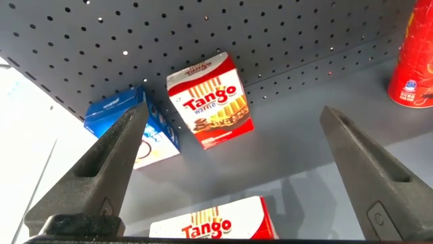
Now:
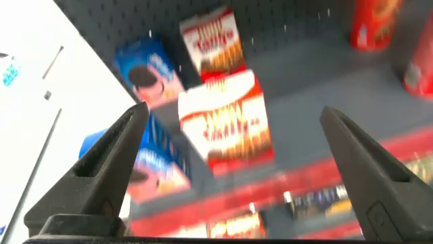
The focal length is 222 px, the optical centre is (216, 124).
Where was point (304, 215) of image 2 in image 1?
out of view
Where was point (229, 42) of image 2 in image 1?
[230, 98]
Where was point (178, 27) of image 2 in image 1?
[166, 77]
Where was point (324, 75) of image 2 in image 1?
hidden
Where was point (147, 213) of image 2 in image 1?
out of view
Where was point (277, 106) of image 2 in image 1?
[292, 186]
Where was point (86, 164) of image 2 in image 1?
on the gripper
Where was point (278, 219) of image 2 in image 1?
out of view
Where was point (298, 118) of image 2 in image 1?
[321, 213]
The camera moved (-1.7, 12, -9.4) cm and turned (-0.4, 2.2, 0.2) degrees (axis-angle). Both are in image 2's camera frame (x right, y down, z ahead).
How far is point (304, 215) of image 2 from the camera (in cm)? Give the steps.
Same point in image 1: out of view, so can't triangulate
Depth by eye ~ 69.0 cm
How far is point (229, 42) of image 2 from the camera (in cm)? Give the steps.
Same point in image 1: (230, 98)
Lens distortion: small
With the camera's turn undone = (230, 98) rotated by (0.4, -2.2, -0.2) degrees = (221, 96)
Shift in y = 96 - 42 = 54 px
Pixels from centre = 96 - 124 = -28 px
Depth = (focal length * move down - pixels from centre * move ahead) / shift = (222 * 12 - (-28) * (-9.4)) / 54 = (2664 - 263.2) / 54 = 2400.8 / 54 = 44.5 cm
